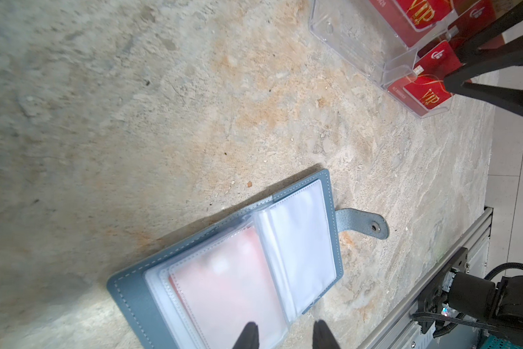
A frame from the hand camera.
Does aligning the hand with the card holder at column 256, row 268 involve moving right? True or false? false
How far is it, along the gripper's heading, from the fingertips to the card holder at column 256, row 268? Round it. about 5 cm
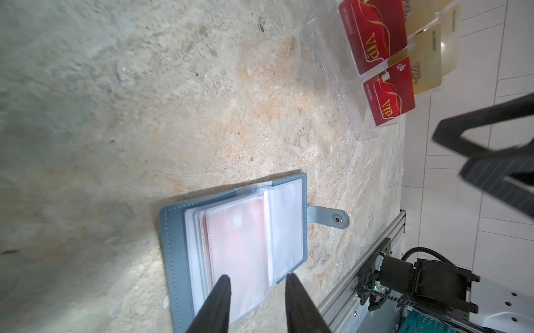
Does aligning the hand with the red plastic VIP card at column 373, row 21 involve moving right? True or false? true
How far is it, along the gripper's heading, from the fingertips to the red plastic VIP card at column 373, row 21? Round it. about 20 cm
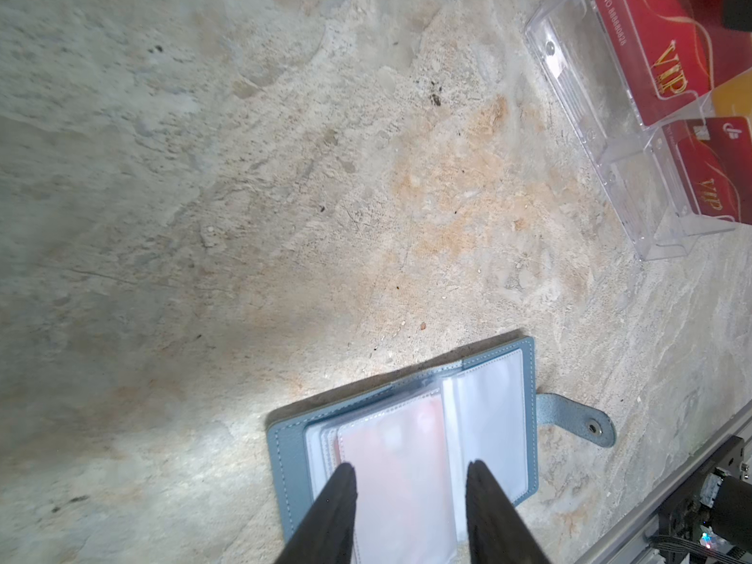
Does aligning the hand with the red plastic VIP card at column 711, row 145 involve moving right? True or false? true
How far is it, along the gripper's heading, from the fingertips to the red plastic VIP card at column 711, row 145? Round it. about 17 cm
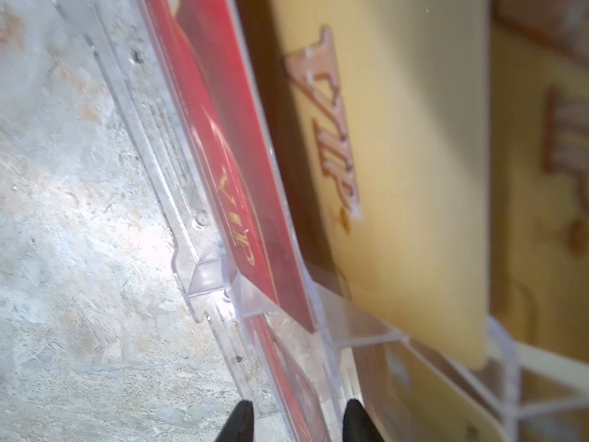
Does aligning the hand with the red credit card at column 196, row 38 involve moving right? True or false? false
How far is it, along the gripper's heading, from the fingertips to the red credit card at column 196, row 38? Round it. about 1 cm
